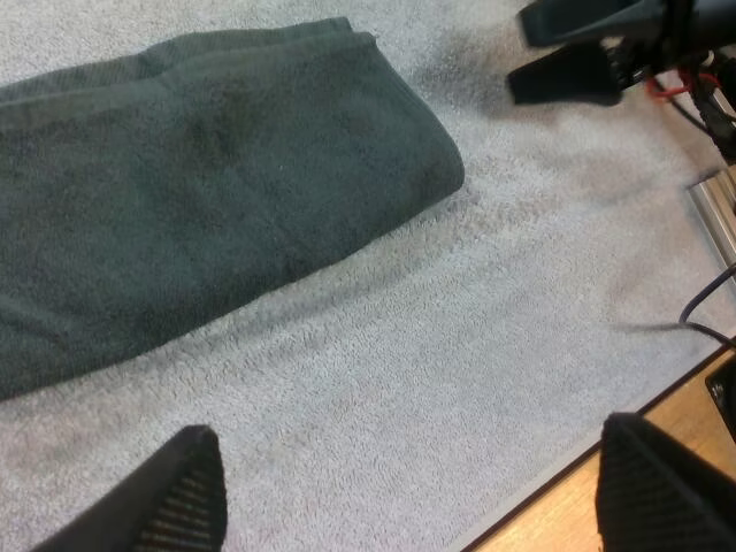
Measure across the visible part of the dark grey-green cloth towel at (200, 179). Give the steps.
Physical span ~ 15.0 cm
Edge pixels: (159, 45), (239, 306)
Span in pixels = sqrt((239 - 159)**2 + (306 - 45)**2) = 273 px
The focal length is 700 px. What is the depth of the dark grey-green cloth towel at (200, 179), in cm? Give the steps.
Depth = focal length * physical span / span in pixels = 700 * 15.0 / 273 = 38.5 cm
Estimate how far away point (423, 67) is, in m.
0.484
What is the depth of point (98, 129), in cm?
34.9
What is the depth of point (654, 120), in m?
0.612
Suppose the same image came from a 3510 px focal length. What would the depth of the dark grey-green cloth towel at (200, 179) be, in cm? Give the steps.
Depth = focal length * physical span / span in pixels = 3510 * 15.0 / 273 = 192.9 cm
